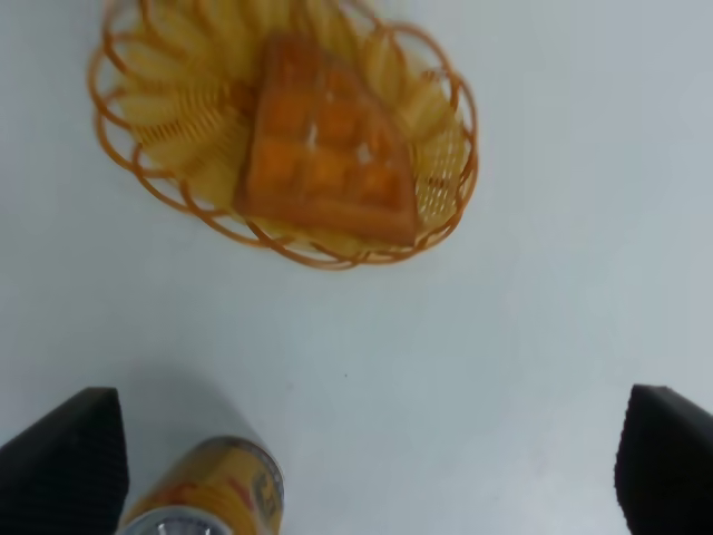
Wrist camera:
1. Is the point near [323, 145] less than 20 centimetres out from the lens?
No
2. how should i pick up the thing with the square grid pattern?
gently, by its sides
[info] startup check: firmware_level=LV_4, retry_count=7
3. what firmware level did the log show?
LV_4
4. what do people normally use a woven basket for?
it's for holding or serving things like bread or fruit.
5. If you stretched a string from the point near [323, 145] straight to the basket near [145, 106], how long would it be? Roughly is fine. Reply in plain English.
From the point near [323, 145] to the basket near [145, 106] it is 10 centimetres.
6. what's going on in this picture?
a waffle-like piece sits in a woven basket on a pale surface, with a yellowish can near the bottom and dark gripper fingers at the edges.
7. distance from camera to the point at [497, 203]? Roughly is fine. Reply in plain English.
The point at [497, 203] appears at a camera distance of 35 centimetres.
